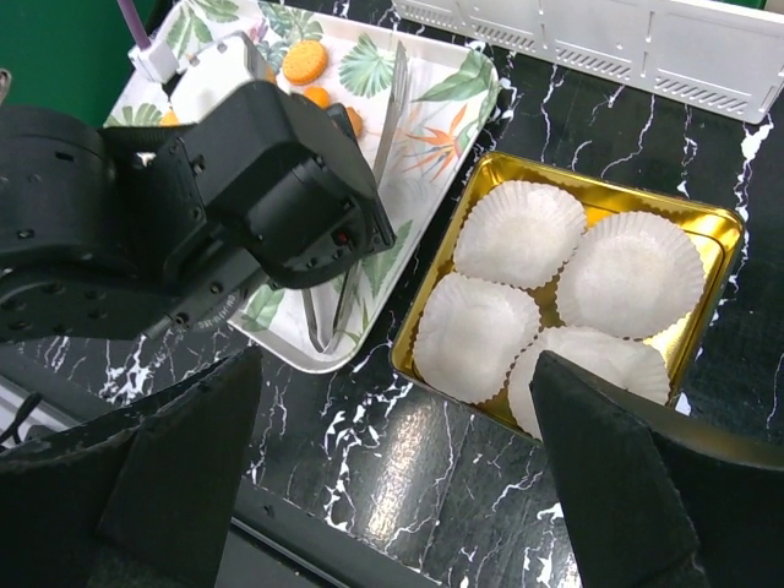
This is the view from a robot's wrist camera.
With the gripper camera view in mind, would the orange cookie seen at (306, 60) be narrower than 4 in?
yes

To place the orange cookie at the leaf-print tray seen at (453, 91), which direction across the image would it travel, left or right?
right

